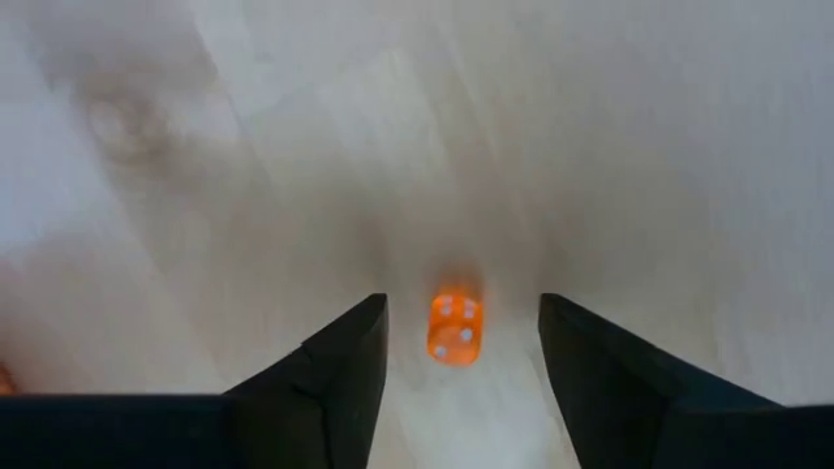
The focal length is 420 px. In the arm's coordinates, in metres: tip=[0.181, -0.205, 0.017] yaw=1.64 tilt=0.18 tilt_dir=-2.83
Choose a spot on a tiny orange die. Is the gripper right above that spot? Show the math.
Tiny orange die: pixel (454, 326)
Going straight down, the gripper lands at: (459, 312)
Offset right in the image ~ -0.001 m
Offset up in the image ~ -0.002 m
Image right, in the arm's axes = (cos(yaw), sin(yaw)) = (cos(1.64), sin(1.64)) = (-0.069, 0.998)
Image up, in the arm's axes = (-sin(yaw), cos(yaw)) = (-0.998, -0.069)
Move = offset right * image right + offset up * image up = -0.001 * (-0.069, 0.998) + (-0.002) * (-0.998, -0.069) = (0.002, -0.001) m
New position = tip + move = (0.181, -0.205) + (0.002, -0.001) = (0.183, -0.206) m
Distance to move = sqrt(0.002**2 + (-0.001)**2) = 0.002 m
Lined up (within 0.02 m)? 0.002 < 0.02, so yes
